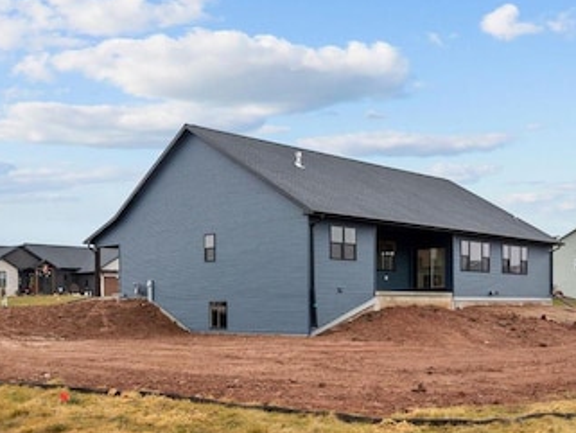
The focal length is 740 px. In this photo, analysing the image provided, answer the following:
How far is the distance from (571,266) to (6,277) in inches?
1946

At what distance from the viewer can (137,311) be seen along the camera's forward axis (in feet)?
91.6

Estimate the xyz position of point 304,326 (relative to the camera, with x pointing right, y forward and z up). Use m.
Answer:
(0.53, 24.04, -3.59)

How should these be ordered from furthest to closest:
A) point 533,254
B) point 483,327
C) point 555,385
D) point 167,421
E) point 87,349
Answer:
point 533,254
point 483,327
point 87,349
point 555,385
point 167,421

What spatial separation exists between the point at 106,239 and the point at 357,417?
2451 centimetres

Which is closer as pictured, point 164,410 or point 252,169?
point 164,410

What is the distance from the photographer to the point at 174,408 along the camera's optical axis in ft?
32.6

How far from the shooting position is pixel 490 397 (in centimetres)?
1081

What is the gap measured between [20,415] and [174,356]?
7.49 meters

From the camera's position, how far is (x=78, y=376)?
13.2m

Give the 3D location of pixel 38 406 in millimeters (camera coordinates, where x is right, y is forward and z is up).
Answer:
(-3521, 10434, -2693)

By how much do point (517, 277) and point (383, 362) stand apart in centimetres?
2094

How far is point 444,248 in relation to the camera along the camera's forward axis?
101ft

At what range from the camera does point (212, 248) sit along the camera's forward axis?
2717 cm

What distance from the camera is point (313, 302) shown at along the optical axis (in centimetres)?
2406

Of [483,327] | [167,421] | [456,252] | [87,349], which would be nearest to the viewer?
[167,421]

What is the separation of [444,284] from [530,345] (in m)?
9.30

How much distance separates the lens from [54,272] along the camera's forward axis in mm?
68925

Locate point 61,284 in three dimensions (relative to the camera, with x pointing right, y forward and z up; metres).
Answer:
(-21.12, 69.49, -6.43)

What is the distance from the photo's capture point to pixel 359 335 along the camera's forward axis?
2349 centimetres

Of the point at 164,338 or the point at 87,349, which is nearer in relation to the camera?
the point at 87,349

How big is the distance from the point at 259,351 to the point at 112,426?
984 cm

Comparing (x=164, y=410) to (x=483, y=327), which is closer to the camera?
(x=164, y=410)
